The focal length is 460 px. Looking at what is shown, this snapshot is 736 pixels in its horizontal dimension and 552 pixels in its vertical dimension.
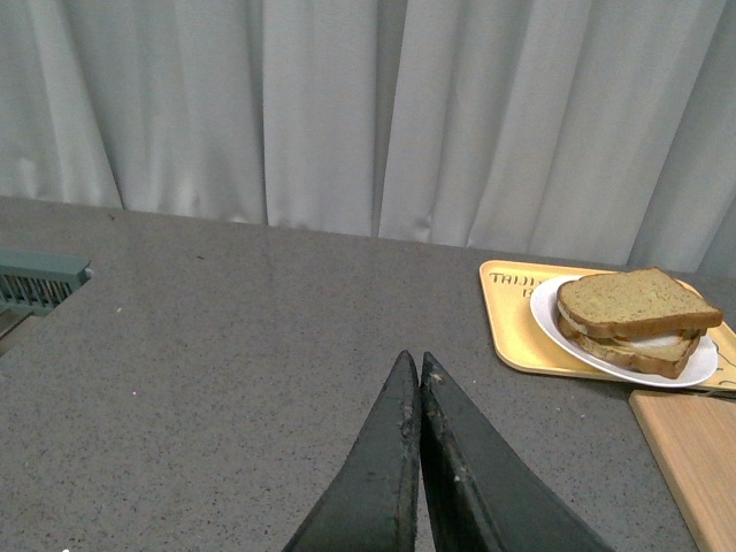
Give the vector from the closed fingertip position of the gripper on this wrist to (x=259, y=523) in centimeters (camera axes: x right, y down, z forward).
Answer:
(-9.0, 16.0, 24.1)

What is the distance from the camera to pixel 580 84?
584 mm

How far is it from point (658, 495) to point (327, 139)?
0.570m

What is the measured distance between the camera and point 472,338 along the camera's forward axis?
54.6 cm

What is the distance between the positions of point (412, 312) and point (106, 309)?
0.375 m

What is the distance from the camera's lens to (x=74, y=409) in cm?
42.3

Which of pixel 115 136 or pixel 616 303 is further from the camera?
pixel 115 136

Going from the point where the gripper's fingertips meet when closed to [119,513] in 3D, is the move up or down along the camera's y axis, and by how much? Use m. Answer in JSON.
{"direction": "down", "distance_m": 0.152}

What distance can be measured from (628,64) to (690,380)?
383 mm

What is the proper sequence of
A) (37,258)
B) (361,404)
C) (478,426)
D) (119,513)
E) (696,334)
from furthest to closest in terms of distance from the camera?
(37,258) → (696,334) → (361,404) → (119,513) → (478,426)

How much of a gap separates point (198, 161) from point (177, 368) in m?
0.368

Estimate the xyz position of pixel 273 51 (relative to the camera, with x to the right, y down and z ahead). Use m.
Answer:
(-0.126, -0.309, 0.608)

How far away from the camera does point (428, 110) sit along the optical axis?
0.619m

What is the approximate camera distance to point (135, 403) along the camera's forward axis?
433 mm

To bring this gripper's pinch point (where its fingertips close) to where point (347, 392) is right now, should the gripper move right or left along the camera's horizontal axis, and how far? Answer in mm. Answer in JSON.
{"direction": "left", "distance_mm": 29}

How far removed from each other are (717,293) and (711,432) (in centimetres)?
33.7

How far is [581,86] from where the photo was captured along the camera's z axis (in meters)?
0.585

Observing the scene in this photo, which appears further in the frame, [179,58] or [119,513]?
[179,58]

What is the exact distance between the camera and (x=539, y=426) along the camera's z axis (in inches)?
17.28

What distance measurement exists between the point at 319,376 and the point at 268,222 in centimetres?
37.2

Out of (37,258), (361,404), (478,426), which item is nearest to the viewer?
(478,426)

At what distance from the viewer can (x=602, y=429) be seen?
1.444 feet

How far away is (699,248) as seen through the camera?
0.691 m

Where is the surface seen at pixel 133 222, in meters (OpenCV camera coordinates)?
(-0.384, -0.099, 0.752)

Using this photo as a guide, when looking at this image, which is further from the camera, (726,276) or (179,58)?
(726,276)

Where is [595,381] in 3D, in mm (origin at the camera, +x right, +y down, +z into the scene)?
(247, 107, 496)

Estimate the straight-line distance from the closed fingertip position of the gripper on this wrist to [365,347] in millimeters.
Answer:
424
